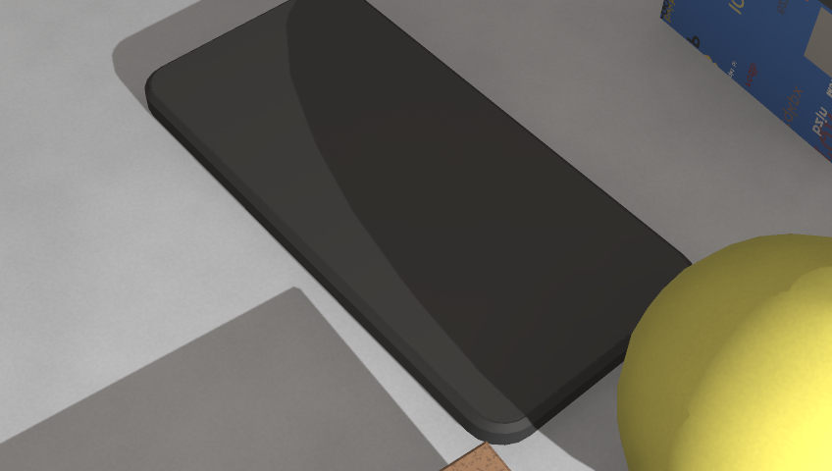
The phone located at (420,208) is how far from point (32,387)? Answer in cm. Just the number.
9.8
Can you estimate how far point (512,4) is from point (564,311)? Answer in cm. Just the number.
11.6
Work out how far point (564,311) is from the camera's viewpoint. Answer in cm. Just the number.
26.9
